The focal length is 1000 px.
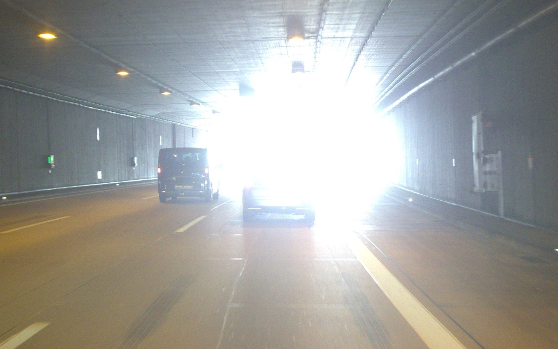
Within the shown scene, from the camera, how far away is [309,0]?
22.5 meters

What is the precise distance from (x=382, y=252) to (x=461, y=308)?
21.0 ft

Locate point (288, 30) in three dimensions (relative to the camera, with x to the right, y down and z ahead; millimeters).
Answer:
(302, -3846, 27363)

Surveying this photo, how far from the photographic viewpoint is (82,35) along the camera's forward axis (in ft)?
88.6

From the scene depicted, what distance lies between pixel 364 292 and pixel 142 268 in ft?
12.6

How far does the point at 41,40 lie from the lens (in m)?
28.1

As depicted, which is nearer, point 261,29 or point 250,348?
point 250,348

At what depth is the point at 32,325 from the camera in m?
9.19

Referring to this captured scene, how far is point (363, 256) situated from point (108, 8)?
32.2ft

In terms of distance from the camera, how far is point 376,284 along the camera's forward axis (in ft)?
41.0

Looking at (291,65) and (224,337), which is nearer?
(224,337)

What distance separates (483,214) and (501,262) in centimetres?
1095

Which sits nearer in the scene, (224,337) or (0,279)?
(224,337)

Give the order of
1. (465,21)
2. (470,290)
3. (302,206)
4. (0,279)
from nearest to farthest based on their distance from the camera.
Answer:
(470,290) → (0,279) → (302,206) → (465,21)

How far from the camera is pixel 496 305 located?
35.6ft

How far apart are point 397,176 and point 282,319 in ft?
161

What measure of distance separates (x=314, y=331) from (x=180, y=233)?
1203 cm

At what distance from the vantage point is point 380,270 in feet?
46.4

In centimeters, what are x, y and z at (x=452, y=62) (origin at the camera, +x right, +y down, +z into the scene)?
(523, -322, 2970)

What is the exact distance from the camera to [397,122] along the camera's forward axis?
185 ft

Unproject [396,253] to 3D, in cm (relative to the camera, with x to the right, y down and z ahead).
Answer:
(202, 138, 1685)

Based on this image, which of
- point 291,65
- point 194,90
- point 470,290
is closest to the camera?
point 470,290

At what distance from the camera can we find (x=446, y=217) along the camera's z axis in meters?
27.0
